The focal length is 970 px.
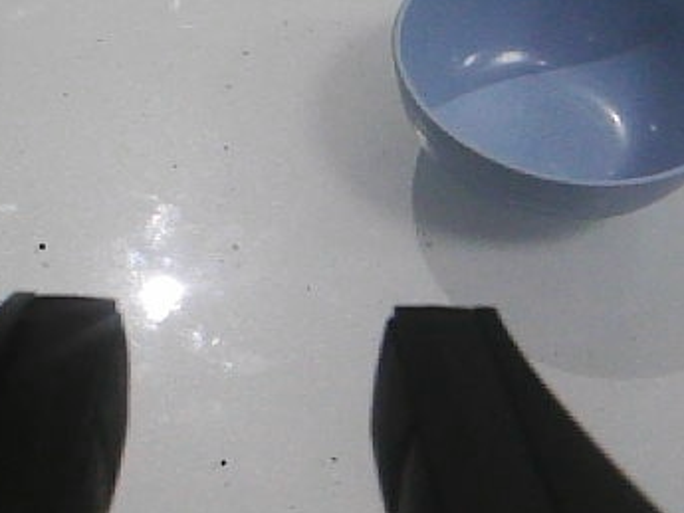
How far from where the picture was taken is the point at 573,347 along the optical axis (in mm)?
374

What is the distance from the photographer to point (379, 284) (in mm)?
384

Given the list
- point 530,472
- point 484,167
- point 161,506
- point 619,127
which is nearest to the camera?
point 530,472

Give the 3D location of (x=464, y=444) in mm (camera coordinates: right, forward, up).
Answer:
(11, 92, -17)

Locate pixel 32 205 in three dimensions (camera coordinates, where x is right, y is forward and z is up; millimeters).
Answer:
(-128, 395, 21)

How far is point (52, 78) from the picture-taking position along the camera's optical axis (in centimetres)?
43.5

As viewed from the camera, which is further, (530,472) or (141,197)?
(141,197)

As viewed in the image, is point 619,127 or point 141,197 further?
point 619,127

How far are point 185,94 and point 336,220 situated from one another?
9.7 centimetres

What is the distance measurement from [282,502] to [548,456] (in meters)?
0.256

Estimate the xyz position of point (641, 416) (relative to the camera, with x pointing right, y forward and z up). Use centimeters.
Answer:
(10.4, 36.1, -5.5)

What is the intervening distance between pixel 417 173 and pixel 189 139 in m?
0.100

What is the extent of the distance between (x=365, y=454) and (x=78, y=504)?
269 mm

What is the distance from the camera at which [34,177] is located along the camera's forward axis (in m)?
0.403

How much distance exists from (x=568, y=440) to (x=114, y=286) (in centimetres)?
30.3

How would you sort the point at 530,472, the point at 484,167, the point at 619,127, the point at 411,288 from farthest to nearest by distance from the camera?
1. the point at 619,127
2. the point at 411,288
3. the point at 484,167
4. the point at 530,472

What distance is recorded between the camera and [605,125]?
1.408 feet

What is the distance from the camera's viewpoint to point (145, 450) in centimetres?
34.2

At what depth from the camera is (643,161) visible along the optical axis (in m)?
0.410

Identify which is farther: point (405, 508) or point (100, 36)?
point (100, 36)

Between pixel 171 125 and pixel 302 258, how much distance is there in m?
0.090

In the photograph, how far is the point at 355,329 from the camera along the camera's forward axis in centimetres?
37.3

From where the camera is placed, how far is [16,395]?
9.5 centimetres
